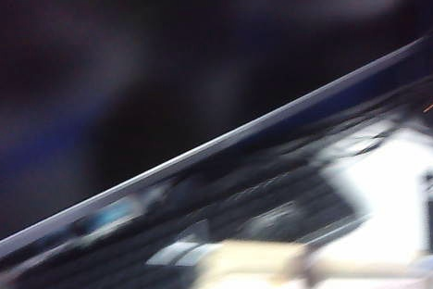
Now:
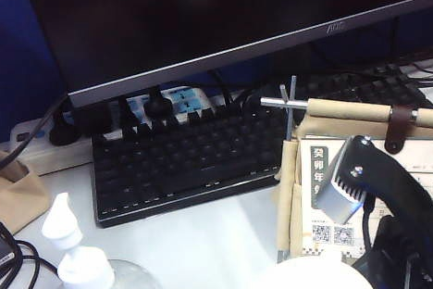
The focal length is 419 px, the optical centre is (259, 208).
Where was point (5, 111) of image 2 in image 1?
out of view
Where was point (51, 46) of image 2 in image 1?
out of view
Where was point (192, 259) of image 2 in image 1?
out of view
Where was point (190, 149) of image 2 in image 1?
[118, 271]
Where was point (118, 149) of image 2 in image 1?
[43, 280]
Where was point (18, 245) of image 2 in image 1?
out of view
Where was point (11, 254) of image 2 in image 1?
out of view
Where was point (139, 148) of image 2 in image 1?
[65, 276]
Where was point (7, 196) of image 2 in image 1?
out of view
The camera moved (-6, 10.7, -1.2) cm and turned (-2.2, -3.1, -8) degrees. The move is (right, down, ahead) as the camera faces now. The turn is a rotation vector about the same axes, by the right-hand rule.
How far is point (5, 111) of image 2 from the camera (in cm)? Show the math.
Match in image 1: out of view, so can't triangulate
Depth ≈ 60.6 cm
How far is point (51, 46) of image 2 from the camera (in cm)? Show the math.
Match in image 1: out of view, so can't triangulate
Depth ≈ 38.8 cm
